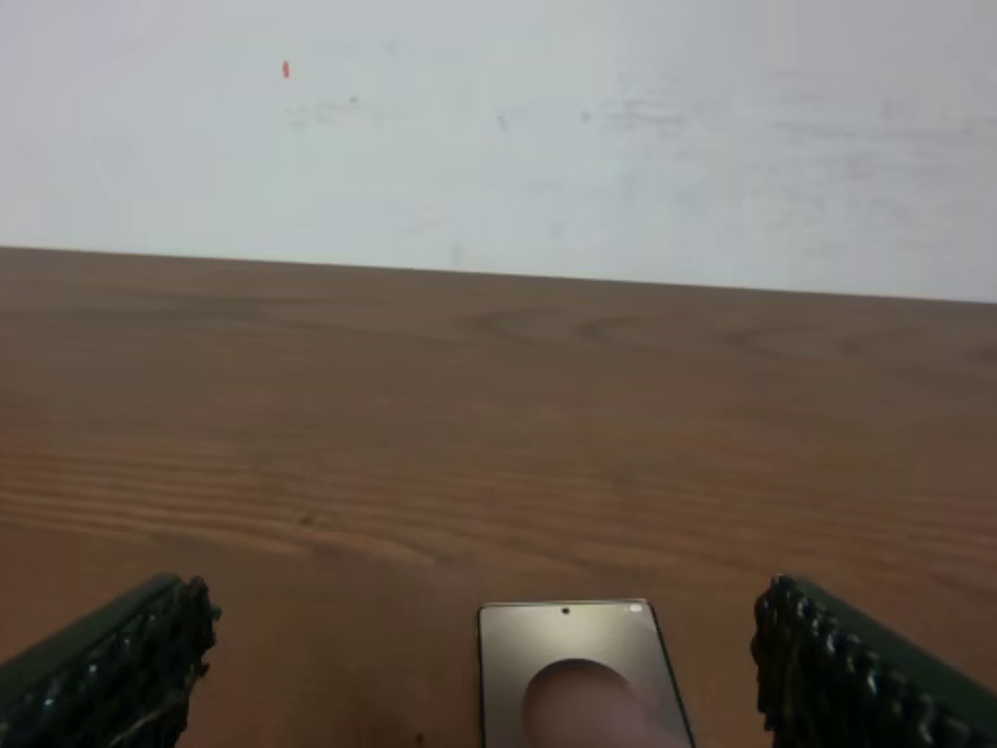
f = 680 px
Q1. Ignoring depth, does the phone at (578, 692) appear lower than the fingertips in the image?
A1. Yes

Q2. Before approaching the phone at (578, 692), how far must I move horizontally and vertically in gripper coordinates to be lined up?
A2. 0.04 meters right; 0.15 meters down

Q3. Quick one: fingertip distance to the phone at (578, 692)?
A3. Roughly 0.19 meters

